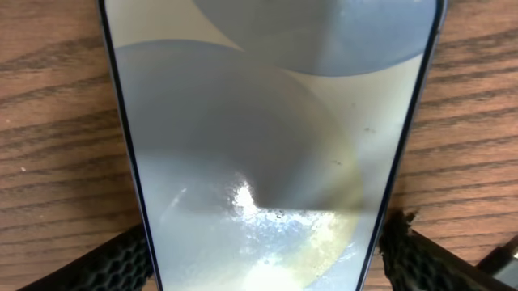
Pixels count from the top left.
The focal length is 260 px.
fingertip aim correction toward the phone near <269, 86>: 0.1 inches to the right / 2.2 inches up
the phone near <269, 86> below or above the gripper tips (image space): above
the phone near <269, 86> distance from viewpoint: 2.5 inches
